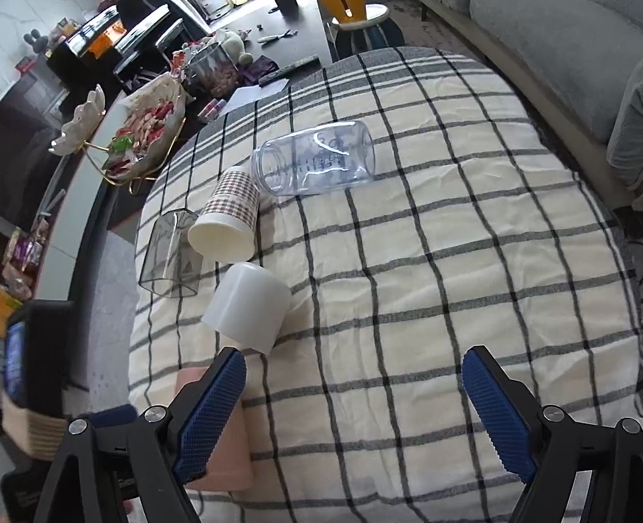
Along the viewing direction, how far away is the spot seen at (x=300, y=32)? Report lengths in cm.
Approx. 78.0 centimeters
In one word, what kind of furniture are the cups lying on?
Table
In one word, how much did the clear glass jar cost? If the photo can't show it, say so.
Unknown
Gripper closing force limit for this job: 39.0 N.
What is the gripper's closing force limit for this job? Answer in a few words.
39.0 N
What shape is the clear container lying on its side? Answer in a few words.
Roughly cylindrical
